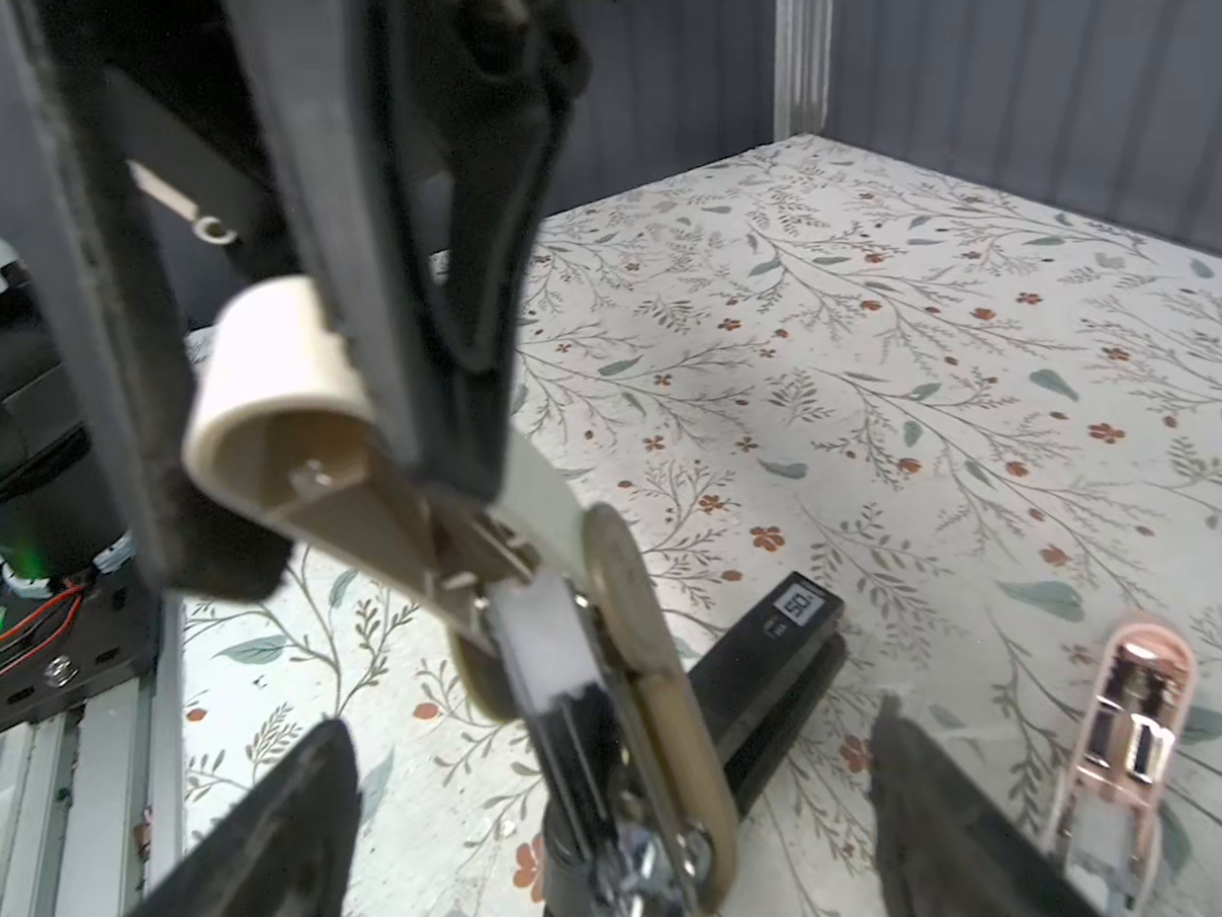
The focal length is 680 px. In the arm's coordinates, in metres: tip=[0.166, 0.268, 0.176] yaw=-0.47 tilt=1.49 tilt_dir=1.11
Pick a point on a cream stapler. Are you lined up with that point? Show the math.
Cream stapler: at (627, 618)
Where the gripper would land if lowered vertically: (621, 848)
Offset right in the image ≈ 0.003 m
Offset up in the image ≈ 0.016 m
Image right, in the arm's axes = (cos(yaw), sin(yaw)) = (cos(-0.47), sin(-0.47)) = (0.892, -0.453)
Image up, in the arm's axes = (-sin(yaw), cos(yaw)) = (0.453, 0.892)
Move = offset right * image right + offset up * image up = 0.003 * (0.892, -0.453) + 0.016 * (0.453, 0.892) = (0.010, 0.013) m
Target = tip + move = (0.166, 0.268) + (0.010, 0.013) = (0.176, 0.281) m
Length of the move = sqrt(0.010^2 + 0.013^2) = 0.016 m
Lined up (within 0.02 m)? 0.016 < 0.02, so yes
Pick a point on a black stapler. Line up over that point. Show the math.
Black stapler: at (774, 672)
Where the gripper would land if lowered vertically: (621, 848)
Offset right in the image ≈ 0.046 m
Offset up in the image ≈ 0.096 m
Image right, in the arm's axes = (cos(yaw), sin(yaw)) = (cos(-0.47), sin(-0.47)) = (0.892, -0.453)
Image up, in the arm's axes = (-sin(yaw), cos(yaw)) = (0.453, 0.892)
Move = offset right * image right + offset up * image up = 0.046 * (0.892, -0.453) + 0.096 * (0.453, 0.892) = (0.085, 0.065) m
Target = tip + move = (0.166, 0.268) + (0.085, 0.065) = (0.251, 0.333) m
Length of the move = sqrt(0.085^2 + 0.065^2) = 0.107 m
Lined up before the move (within 0.02 m)? 0.107 >= 0.02, so no
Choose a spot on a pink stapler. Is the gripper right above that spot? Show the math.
Pink stapler: at (1137, 724)
Where the gripper would land if lowered vertically: (621, 848)
Offset right in the image ≈ 0.153 m
Offset up in the image ≈ 0.070 m
Image right, in the arm's axes = (cos(yaw), sin(yaw)) = (cos(-0.47), sin(-0.47)) = (0.892, -0.453)
Image up, in the arm's axes = (-sin(yaw), cos(yaw)) = (0.453, 0.892)
Move = offset right * image right + offset up * image up = 0.153 * (0.892, -0.453) + 0.070 * (0.453, 0.892) = (0.168, -0.007) m
Target = tip + move = (0.166, 0.268) + (0.168, -0.007) = (0.334, 0.261) m
Length of the move = sqrt(0.168^2 + (-0.007)^2) = 0.168 m
Lined up (within 0.02 m)? 0.168 >= 0.02, so no
